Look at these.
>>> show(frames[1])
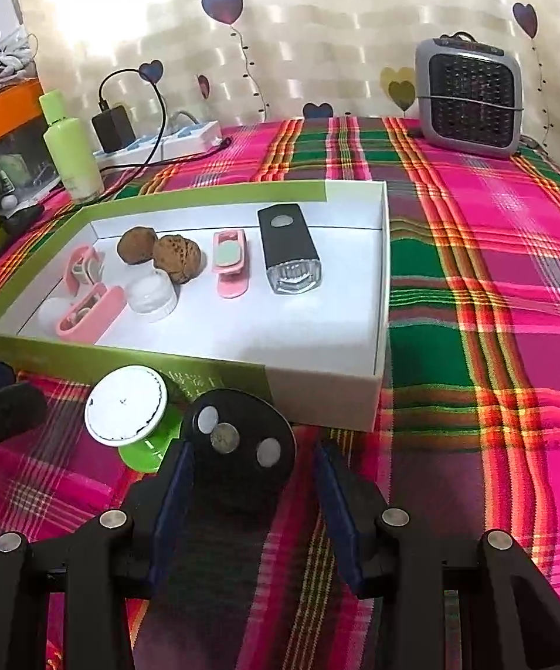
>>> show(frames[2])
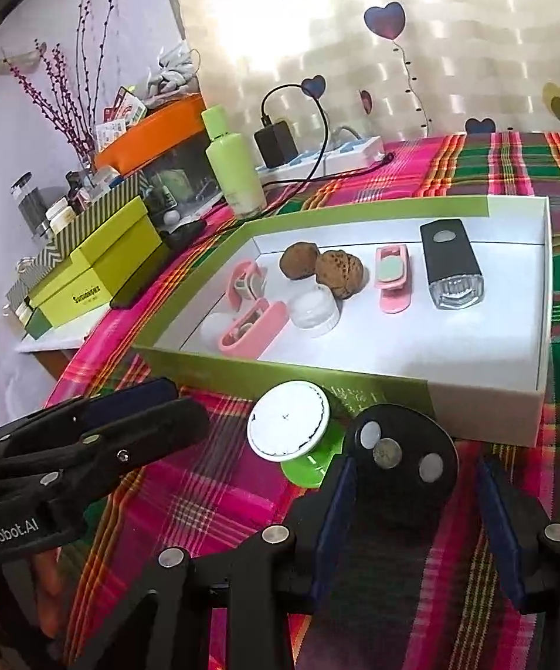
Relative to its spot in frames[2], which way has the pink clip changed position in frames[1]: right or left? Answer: Left
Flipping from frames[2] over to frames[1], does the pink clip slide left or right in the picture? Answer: Left
